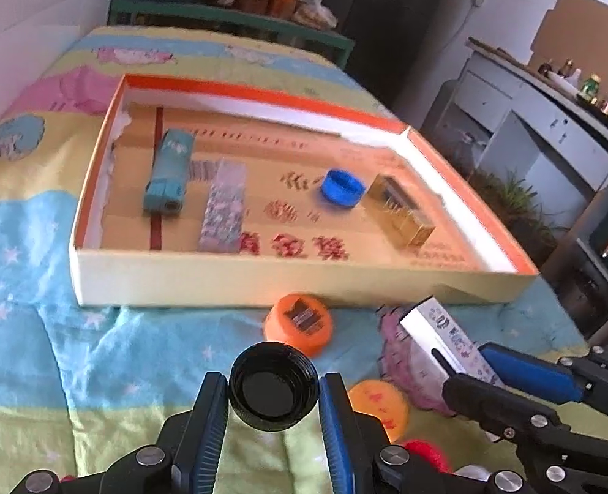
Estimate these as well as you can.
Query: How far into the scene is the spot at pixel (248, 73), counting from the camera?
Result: about 483 mm
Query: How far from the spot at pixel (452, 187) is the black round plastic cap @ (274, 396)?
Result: about 292 mm
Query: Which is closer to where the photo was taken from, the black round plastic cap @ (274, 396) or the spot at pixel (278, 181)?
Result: the black round plastic cap @ (274, 396)
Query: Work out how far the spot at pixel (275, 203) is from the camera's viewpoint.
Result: about 247 mm
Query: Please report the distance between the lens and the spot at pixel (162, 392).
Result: about 130 mm
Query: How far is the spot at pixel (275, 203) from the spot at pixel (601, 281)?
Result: about 1419 mm
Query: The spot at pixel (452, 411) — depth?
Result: about 167 mm
